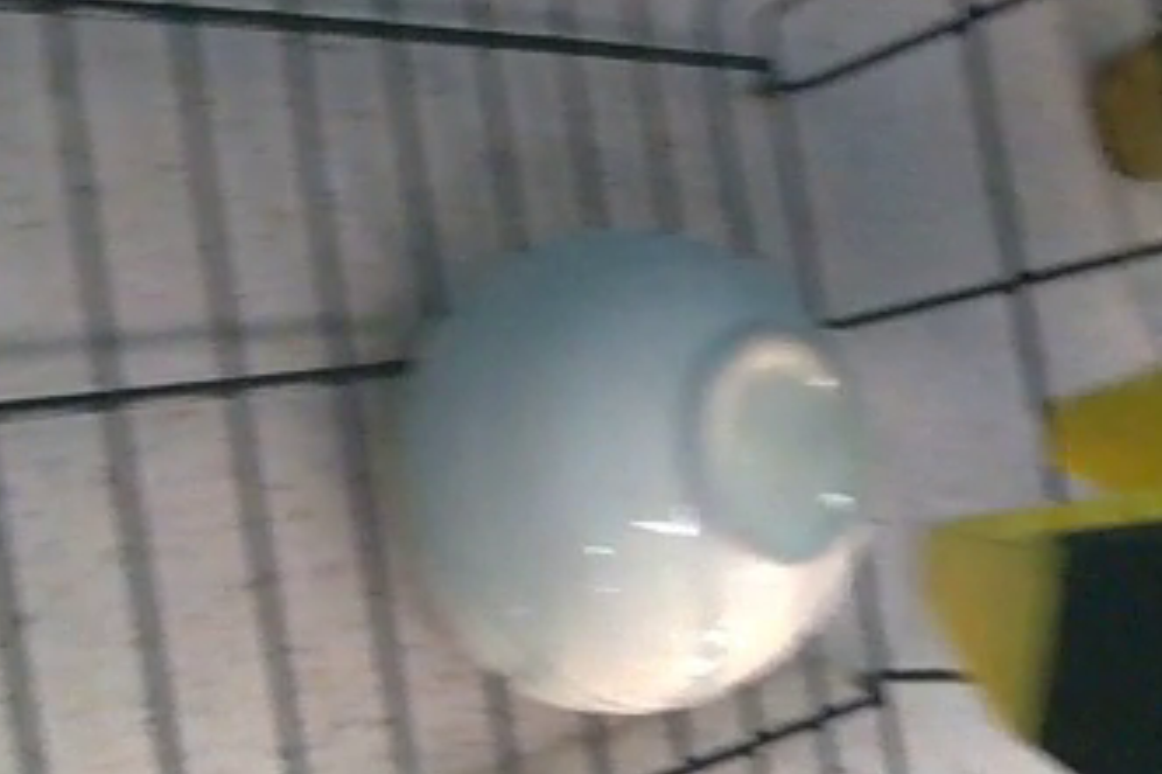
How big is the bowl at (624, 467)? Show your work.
True span ≈ 10.4 cm
Opposite edges: (633, 236), (633, 716)
Span in pixels = 716 - 236 = 480 px
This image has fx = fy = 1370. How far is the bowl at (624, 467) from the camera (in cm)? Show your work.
Distance = focal length * true span / span in pixels = 1370 * 10.4 / 480 = 29.7 cm
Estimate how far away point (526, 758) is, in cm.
34.1
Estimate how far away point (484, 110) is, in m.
0.358
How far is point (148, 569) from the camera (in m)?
0.289
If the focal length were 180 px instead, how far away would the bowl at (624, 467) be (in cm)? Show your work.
Distance = focal length * true span / span in pixels = 180 * 10.4 / 480 = 3.9 cm
